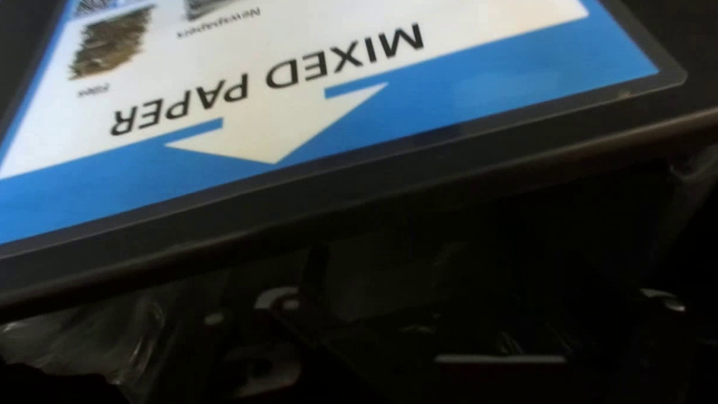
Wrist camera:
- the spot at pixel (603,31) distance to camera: 6.6 in
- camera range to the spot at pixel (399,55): 7.4 in
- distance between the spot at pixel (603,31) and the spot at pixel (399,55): 3.2 in
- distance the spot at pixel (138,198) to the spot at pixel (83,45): 5.8 in
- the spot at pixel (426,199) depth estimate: 5.9 in
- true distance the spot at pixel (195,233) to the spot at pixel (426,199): 3.3 in
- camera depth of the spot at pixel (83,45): 10.3 in
